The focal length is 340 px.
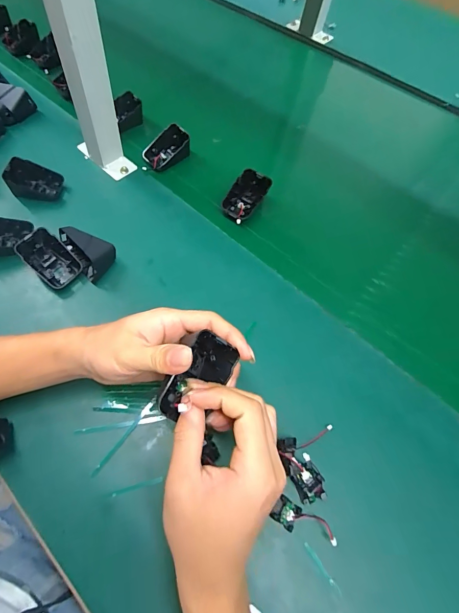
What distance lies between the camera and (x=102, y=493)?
0.311m

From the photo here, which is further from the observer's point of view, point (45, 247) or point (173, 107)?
point (173, 107)

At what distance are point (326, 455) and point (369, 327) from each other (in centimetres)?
15.8

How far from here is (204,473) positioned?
235mm

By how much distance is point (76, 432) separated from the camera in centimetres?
33.0

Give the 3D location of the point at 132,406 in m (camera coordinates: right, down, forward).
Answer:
(-0.099, 0.097, 0.347)

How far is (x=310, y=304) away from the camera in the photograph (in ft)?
1.383

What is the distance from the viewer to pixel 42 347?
28.9cm

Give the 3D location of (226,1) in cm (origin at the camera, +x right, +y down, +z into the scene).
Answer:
(-0.7, -74.8, 76.4)

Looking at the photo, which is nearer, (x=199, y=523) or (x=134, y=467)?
(x=199, y=523)

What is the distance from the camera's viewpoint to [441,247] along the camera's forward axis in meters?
0.497

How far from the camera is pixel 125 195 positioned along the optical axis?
471 millimetres

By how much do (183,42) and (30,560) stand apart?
0.902 meters

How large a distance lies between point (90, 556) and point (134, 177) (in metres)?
0.446

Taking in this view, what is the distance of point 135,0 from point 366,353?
37.99 inches

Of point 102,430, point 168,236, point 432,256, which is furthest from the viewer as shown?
point 432,256

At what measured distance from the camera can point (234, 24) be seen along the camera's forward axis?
71.5 cm

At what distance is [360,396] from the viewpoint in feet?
1.240

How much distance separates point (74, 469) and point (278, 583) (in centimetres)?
19.4

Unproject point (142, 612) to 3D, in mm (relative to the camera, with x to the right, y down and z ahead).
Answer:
(-69, 232, 284)

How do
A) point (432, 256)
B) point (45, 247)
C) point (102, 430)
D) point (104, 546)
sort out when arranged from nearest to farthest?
1. point (104, 546)
2. point (102, 430)
3. point (45, 247)
4. point (432, 256)

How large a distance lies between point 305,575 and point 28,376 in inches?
11.10

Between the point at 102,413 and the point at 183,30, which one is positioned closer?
the point at 102,413
